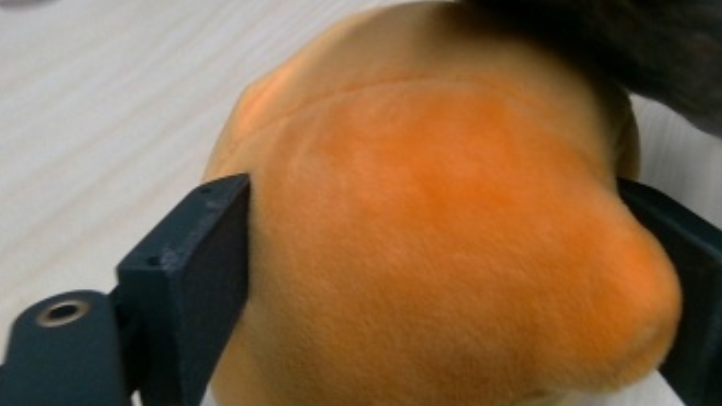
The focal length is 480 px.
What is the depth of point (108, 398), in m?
0.047
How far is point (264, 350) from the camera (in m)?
0.080
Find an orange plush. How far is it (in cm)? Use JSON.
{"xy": [464, 284], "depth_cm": 6.7}
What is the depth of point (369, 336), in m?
0.071
